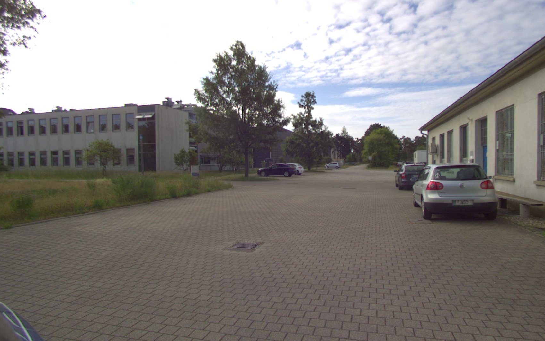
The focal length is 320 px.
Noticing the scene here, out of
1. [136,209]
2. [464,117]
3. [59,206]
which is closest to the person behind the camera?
[59,206]

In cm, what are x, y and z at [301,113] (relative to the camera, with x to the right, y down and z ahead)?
(514, -995, 5696)

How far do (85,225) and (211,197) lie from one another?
22.8 feet

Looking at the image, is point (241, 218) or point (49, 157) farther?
point (49, 157)

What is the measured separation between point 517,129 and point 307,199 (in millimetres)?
7378

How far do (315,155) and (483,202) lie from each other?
46066 millimetres

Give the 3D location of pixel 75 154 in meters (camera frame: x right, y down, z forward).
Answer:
(-24.20, -1.85, 39.75)

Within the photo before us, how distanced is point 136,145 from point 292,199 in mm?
29065

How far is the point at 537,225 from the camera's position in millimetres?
6898

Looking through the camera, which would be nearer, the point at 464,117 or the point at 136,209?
the point at 136,209

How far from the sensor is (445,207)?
26.5 feet

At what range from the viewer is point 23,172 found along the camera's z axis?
3598cm

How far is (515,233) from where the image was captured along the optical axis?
6.36 metres

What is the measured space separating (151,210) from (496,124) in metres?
12.3

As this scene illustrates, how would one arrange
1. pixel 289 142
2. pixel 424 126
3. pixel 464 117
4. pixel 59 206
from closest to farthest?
1. pixel 59 206
2. pixel 464 117
3. pixel 424 126
4. pixel 289 142

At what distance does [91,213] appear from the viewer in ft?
32.1

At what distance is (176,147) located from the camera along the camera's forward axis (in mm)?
39081

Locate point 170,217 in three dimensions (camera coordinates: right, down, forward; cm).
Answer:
(-291, 132, 921)

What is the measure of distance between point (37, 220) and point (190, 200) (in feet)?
18.3

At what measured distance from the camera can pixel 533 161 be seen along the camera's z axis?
28.5 feet

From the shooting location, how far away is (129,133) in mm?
37189

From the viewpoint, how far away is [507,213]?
8.67 meters

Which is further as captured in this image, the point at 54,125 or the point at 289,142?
the point at 289,142
